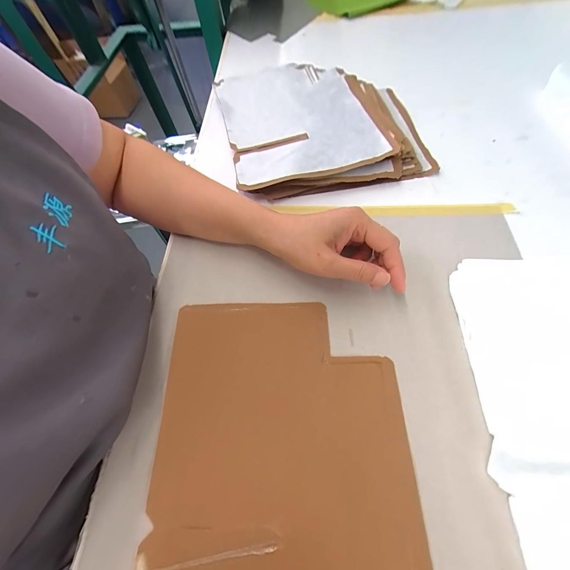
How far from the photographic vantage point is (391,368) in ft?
0.82

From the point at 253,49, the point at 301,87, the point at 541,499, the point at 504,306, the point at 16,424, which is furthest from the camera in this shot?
the point at 253,49

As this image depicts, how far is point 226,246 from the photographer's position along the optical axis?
31.9 cm

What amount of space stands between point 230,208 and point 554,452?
0.32 m

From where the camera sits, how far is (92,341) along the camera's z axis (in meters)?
0.18

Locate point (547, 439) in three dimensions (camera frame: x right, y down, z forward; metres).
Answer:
(0.188, 0.110, 0.209)

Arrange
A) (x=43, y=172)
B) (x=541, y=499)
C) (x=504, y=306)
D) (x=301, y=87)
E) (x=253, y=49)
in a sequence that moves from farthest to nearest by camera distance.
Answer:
(x=253, y=49), (x=301, y=87), (x=504, y=306), (x=541, y=499), (x=43, y=172)

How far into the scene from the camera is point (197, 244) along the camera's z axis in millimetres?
325

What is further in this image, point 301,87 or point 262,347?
point 301,87

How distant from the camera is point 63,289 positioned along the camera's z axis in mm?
170

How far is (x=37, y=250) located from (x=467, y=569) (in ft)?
1.06

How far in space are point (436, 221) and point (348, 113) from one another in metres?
0.19

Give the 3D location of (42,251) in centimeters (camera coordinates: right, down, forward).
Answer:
(-13.4, -1.8, 16.2)

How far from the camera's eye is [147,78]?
1.06m

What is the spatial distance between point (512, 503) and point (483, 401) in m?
0.06

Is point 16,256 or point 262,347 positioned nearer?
point 16,256

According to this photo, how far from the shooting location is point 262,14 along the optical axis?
611 mm

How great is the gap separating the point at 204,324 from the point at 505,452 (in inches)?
10.03

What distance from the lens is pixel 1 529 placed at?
0.451 ft

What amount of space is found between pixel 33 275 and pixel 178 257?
0.543 feet

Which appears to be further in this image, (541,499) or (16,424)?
(541,499)

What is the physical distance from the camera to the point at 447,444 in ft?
0.72

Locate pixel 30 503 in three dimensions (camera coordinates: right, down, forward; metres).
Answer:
(-0.129, 0.111, 0.149)
